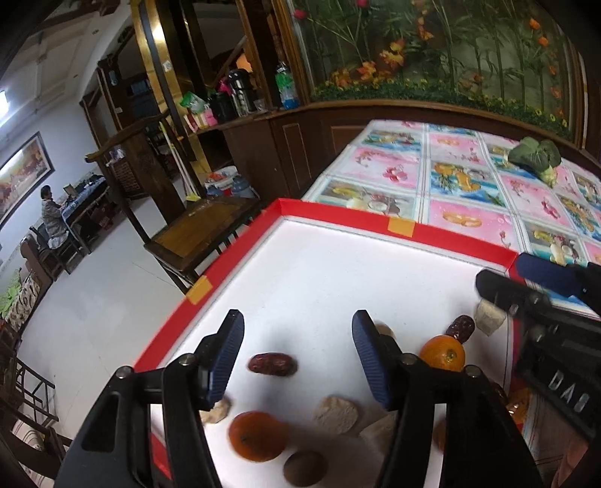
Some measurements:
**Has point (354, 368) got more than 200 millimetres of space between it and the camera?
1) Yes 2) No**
2

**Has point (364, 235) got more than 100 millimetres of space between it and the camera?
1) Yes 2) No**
1

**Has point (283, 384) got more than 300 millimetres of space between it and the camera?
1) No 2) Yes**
1

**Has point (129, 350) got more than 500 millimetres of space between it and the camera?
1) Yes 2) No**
1

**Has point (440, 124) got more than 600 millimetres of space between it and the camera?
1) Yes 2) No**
1

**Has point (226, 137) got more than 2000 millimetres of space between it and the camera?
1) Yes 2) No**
2

